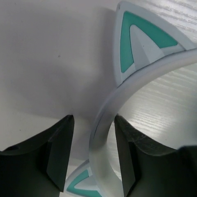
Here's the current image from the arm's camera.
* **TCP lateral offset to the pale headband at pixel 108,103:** 1.2 centimeters right.
